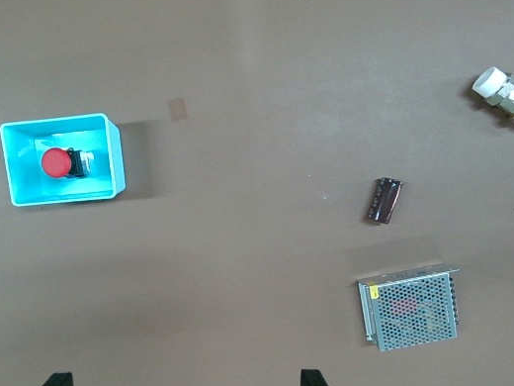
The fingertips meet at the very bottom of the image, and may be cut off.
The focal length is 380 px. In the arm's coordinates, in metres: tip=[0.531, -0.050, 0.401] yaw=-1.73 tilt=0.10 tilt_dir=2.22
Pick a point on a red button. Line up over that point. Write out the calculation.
Red button: at (55, 160)
Spot straight below the gripper: (226, 231)
Offset right in the picture ≈ -0.214 m
Offset up in the picture ≈ 0.105 m
Picture right, in the arm's axes = (cos(yaw), sin(yaw)) = (cos(-1.73), sin(-1.73)) = (-0.159, -0.987)
Picture up, in the arm's axes = (-sin(yaw), cos(yaw)) = (0.987, -0.159)
Move = offset right × picture right + offset up × picture up = -0.214 × (-0.159, -0.987) + 0.105 × (0.987, -0.159) = (0.138, 0.195) m
Target = tip + move = (0.531, -0.050) + (0.138, 0.195) = (0.669, 0.145) m
Distance to move = √(0.138² + 0.195²) = 0.239 m
Lined up to begin with (within 0.02 m)? 0.239 ≥ 0.02, so no
